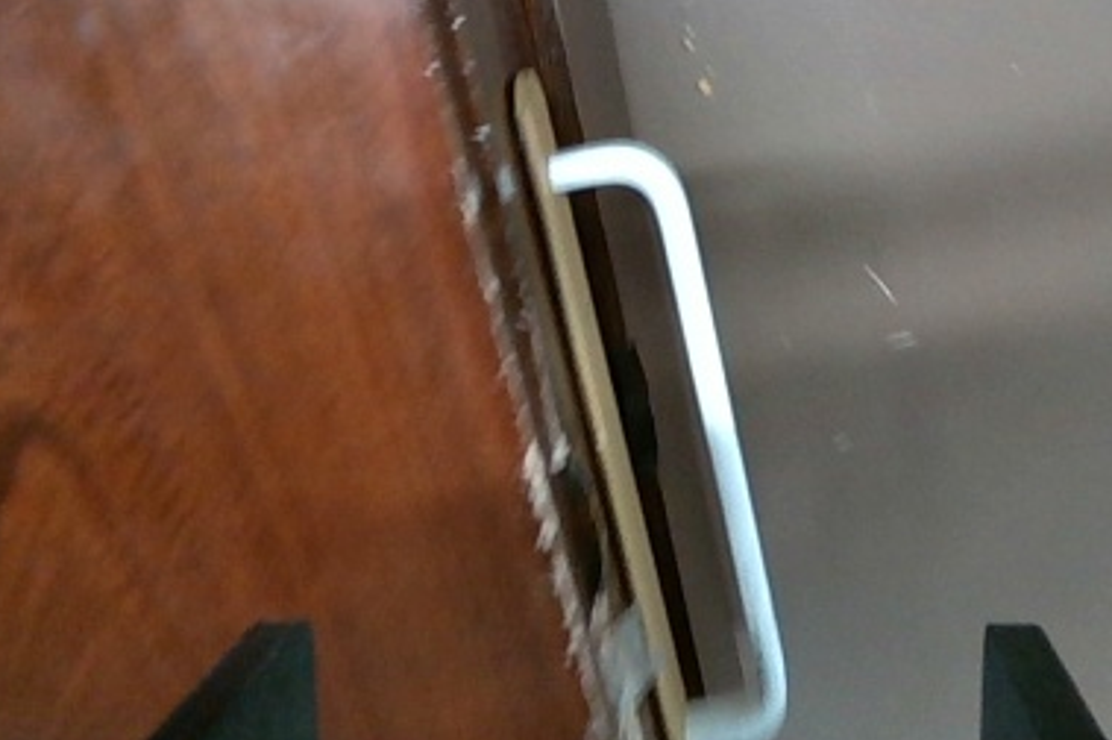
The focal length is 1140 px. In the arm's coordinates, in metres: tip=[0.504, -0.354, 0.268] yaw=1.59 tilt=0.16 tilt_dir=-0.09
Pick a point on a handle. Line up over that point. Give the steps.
Handle: at (729, 729)
Spot straight below the gripper: (686, 364)
Offset right in the picture ≈ 0.008 m
Offset up in the picture ≈ -0.104 m
Picture right, in the arm's axes = (cos(yaw), sin(yaw)) = (cos(1.59), sin(1.59)) = (-0.019, 1.000)
Picture up, in the arm's axes = (-sin(yaw), cos(yaw)) = (-1.000, -0.019)
Move = offset right · picture right + offset up · picture up = 0.008 · (-0.019, 1.000) + (-0.104) · (-1.000, -0.019) = (0.104, 0.010) m
New position = tip + move = (0.504, -0.354) + (0.104, 0.010) = (0.608, -0.344) m
Distance to move = √(0.104² + 0.010²) = 0.104 m
Lined up to begin with (within 0.02 m)? 0.104 ≥ 0.02, so no
